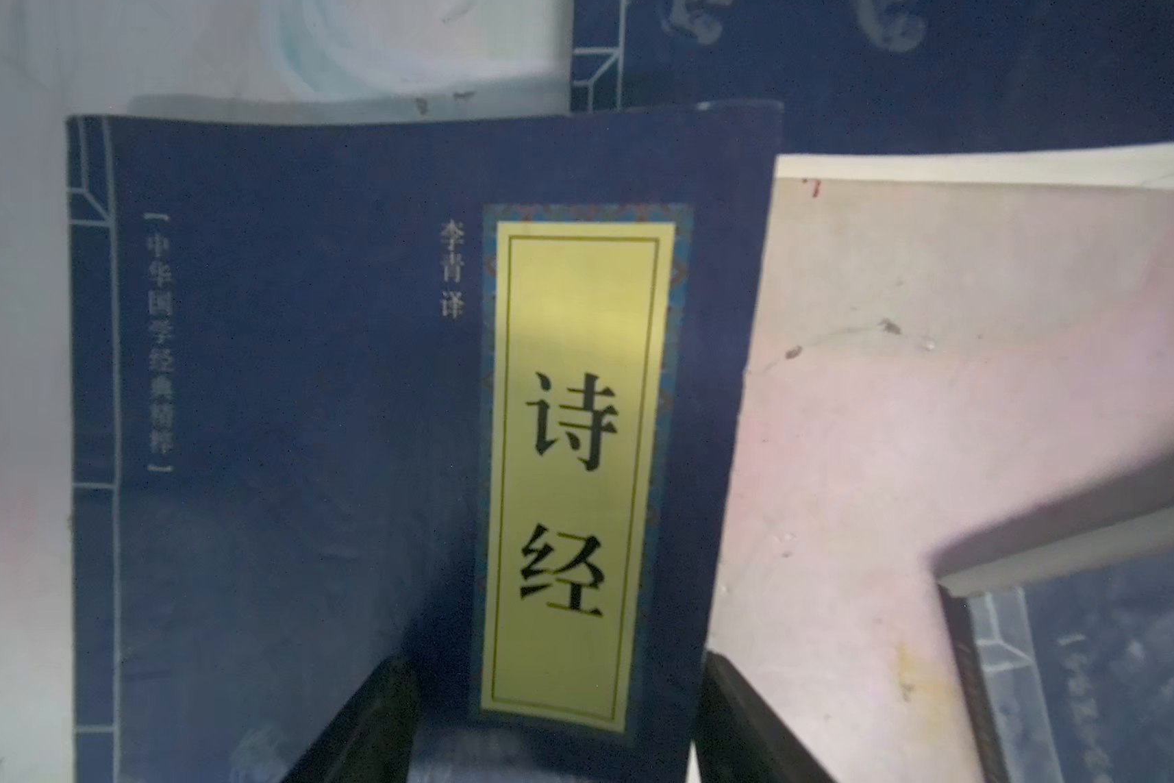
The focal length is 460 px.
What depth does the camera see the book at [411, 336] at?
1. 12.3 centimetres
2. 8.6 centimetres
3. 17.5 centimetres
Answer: 2. 8.6 centimetres
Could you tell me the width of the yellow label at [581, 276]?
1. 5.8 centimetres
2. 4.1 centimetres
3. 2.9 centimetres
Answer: 3. 2.9 centimetres
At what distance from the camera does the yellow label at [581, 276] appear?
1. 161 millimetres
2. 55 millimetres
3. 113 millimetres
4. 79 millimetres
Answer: 4. 79 millimetres
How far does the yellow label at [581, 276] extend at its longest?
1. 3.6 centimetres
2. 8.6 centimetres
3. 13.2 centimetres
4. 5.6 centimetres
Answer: 2. 8.6 centimetres
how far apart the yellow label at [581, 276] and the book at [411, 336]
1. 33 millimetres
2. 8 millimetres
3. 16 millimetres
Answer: 1. 33 millimetres
